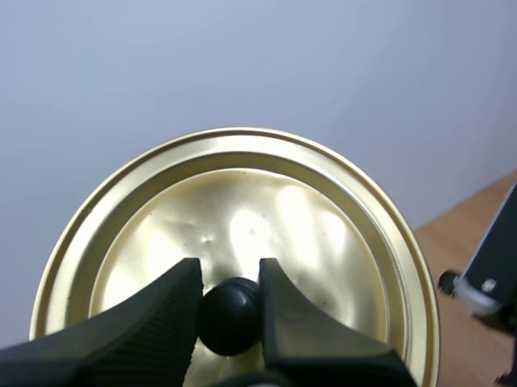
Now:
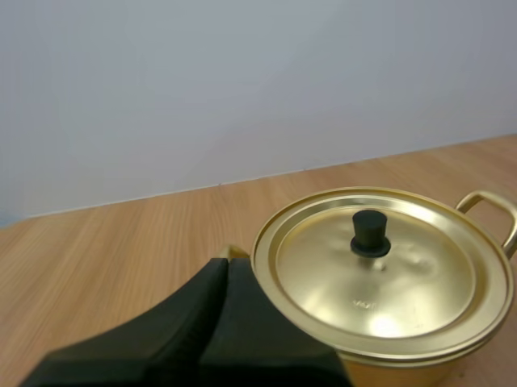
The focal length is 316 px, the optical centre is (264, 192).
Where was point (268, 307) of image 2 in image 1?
on the gripper
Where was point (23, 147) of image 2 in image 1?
out of view
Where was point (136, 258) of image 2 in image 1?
out of view
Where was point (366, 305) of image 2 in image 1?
out of view
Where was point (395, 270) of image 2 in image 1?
out of view
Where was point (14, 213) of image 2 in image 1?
out of view
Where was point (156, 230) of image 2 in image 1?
out of view
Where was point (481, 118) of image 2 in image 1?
[431, 208]
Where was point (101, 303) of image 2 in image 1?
out of view
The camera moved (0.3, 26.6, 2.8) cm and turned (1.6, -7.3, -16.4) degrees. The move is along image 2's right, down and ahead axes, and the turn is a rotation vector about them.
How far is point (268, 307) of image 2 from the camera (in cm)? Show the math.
Match in image 1: it moves with the camera, so can't triangulate
Depth by eye ≈ 7.9 cm
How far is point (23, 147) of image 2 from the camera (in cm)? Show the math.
Match in image 1: out of view, so can't triangulate
Depth by eye ≈ 43.5 cm
